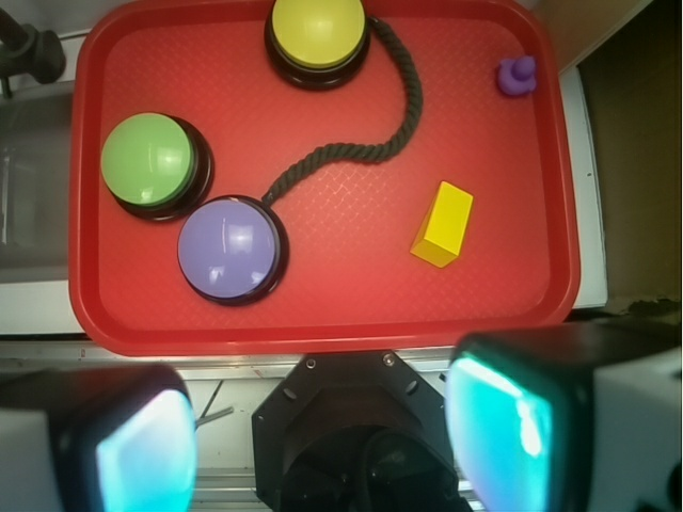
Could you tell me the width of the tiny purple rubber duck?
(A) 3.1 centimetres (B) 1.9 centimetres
A
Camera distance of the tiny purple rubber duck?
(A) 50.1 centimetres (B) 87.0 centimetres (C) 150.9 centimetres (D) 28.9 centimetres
D
